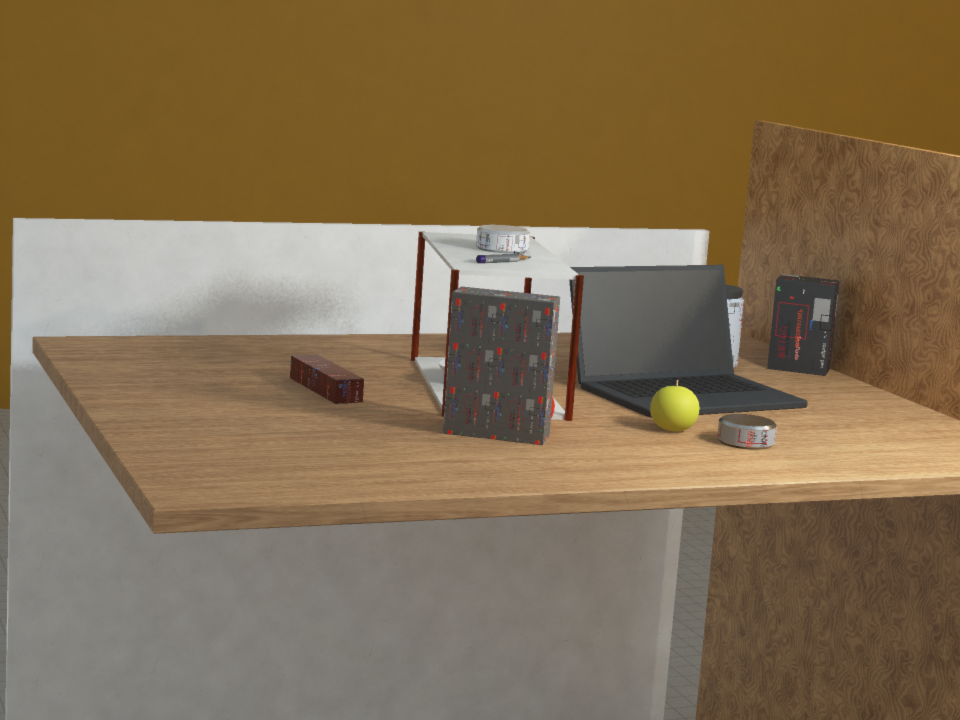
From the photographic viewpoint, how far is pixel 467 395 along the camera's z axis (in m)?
2.57

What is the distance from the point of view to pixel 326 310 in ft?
11.28

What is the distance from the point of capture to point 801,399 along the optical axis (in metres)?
2.93

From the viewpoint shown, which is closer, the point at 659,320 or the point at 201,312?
the point at 659,320

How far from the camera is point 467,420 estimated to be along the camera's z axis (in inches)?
101.41

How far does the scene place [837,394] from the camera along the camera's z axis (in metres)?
3.04

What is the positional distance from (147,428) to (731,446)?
842mm

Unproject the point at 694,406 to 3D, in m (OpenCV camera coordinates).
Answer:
(0.320, 0.069, 2.673)

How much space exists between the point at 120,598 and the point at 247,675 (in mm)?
310

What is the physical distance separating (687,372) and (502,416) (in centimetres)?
58.4

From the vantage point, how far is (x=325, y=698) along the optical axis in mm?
3612

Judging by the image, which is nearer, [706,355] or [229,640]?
[706,355]

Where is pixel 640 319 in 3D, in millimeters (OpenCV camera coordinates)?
(270, -68, 3013)

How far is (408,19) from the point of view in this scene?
19.995ft

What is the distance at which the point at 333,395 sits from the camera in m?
2.73

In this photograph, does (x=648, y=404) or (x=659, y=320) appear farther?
(x=659, y=320)

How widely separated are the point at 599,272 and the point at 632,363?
162 mm
